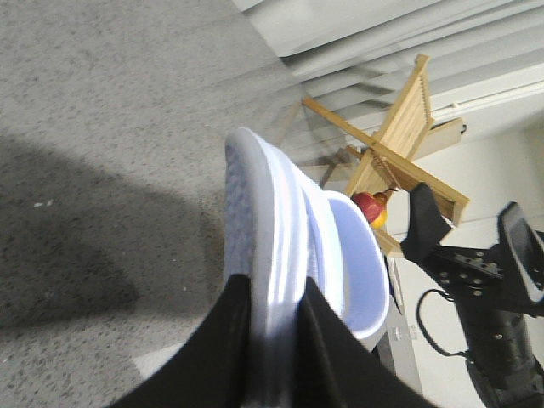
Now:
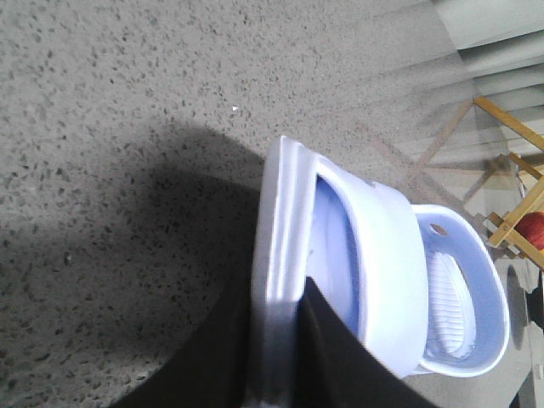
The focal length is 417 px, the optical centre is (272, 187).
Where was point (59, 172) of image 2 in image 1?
out of view
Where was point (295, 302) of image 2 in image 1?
moved
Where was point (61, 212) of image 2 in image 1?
out of view
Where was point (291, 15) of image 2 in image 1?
[54, 19]
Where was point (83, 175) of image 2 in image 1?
out of view
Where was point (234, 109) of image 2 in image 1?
out of view
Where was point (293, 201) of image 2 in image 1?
moved
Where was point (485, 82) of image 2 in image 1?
[313, 84]
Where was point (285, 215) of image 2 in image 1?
moved
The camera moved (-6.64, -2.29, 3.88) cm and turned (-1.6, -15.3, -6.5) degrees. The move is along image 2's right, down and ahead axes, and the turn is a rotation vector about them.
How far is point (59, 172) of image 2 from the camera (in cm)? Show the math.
In image 1: out of view, so can't triangulate
Estimated depth ≈ 13.9 cm
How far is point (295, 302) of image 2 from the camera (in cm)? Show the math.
In image 1: it moved, so can't triangulate
Estimated depth ≈ 9.7 cm
